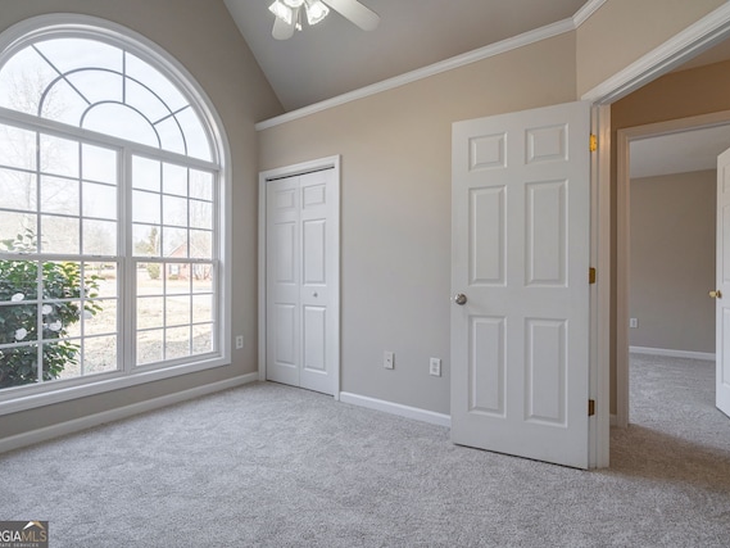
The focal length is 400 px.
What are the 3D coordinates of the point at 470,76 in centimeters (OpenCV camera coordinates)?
(71, -134, 267)

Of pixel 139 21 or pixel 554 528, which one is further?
pixel 139 21

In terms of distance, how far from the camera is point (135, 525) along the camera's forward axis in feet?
5.55

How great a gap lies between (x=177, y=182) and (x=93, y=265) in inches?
37.4

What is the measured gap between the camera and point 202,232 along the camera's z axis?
11.9 ft

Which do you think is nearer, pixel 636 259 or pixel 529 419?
pixel 529 419

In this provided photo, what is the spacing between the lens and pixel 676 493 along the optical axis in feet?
6.14

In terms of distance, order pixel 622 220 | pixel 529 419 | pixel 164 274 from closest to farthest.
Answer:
pixel 529 419 → pixel 622 220 → pixel 164 274

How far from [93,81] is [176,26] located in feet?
2.75

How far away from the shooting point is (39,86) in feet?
8.72

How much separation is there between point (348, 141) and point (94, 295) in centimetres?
224

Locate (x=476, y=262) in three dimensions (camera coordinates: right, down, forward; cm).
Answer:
(69, -7, 242)

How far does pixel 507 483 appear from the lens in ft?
6.54

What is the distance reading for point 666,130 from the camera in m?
2.74

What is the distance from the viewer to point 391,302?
3.05 metres

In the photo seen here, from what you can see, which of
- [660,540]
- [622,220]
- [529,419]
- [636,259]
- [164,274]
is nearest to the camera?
[660,540]

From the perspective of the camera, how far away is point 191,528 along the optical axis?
1672mm

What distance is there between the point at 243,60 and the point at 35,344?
9.54 feet

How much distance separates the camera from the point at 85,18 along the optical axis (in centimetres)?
274

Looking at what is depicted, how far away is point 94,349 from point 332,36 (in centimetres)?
311

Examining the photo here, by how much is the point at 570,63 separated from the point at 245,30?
9.57ft

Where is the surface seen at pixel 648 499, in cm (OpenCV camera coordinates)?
(133, 106, 182)

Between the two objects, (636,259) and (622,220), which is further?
(636,259)
